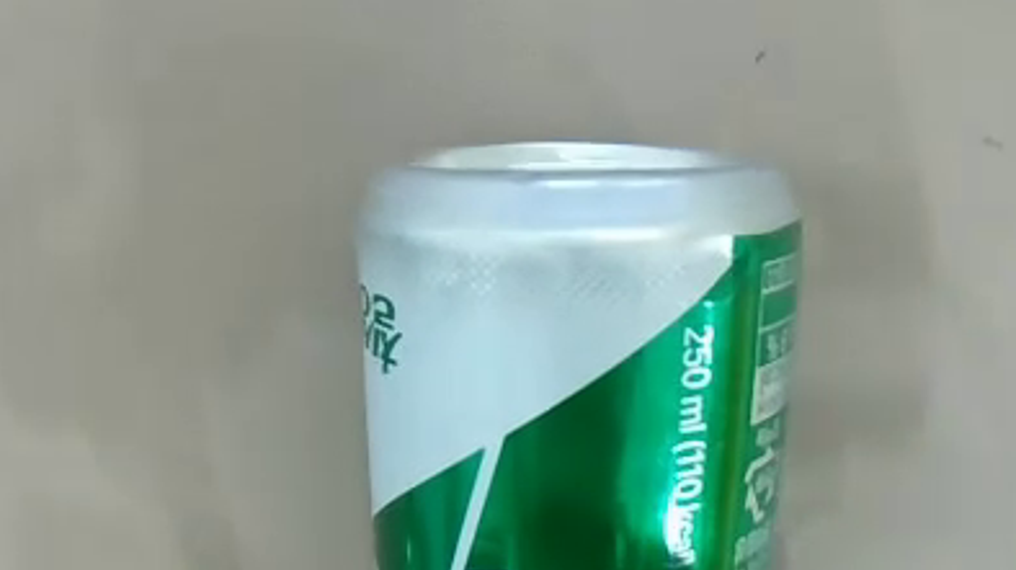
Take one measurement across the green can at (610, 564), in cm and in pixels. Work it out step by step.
Actual size ≈ 4.6 cm
Endpoints: (377, 564), (767, 564)
Apparent size = 767 − 377 = 390 px
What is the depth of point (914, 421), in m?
0.135
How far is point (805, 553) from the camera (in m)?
0.146
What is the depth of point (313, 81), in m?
0.135
